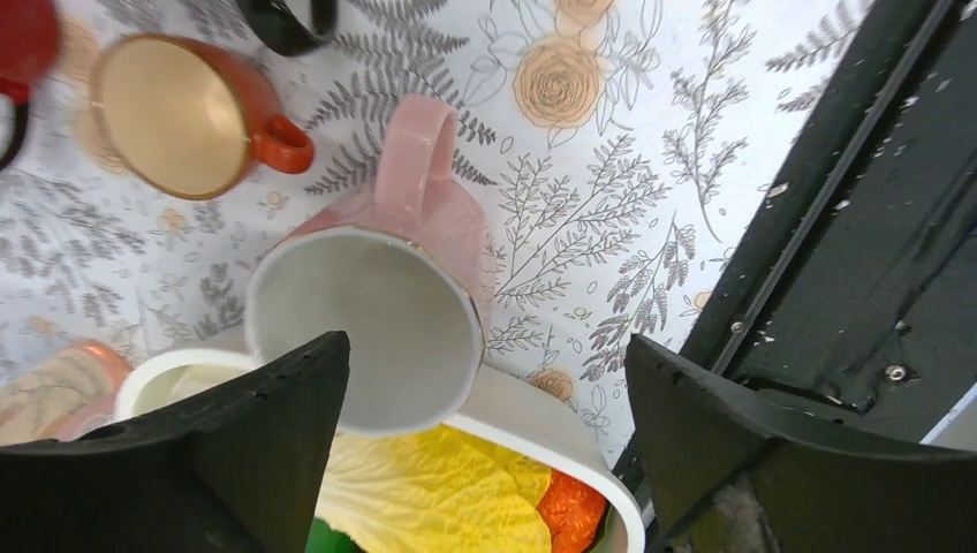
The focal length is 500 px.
An instruction says 'move ___ from the red mug seen at (25, 60) to reach the salmon mug seen at (191, 120)' in the camera's view. Which word would make it wrong, left or right? Left.
If you had to point to where the salmon mug seen at (191, 120) is, would you point left or right of centre? Left.
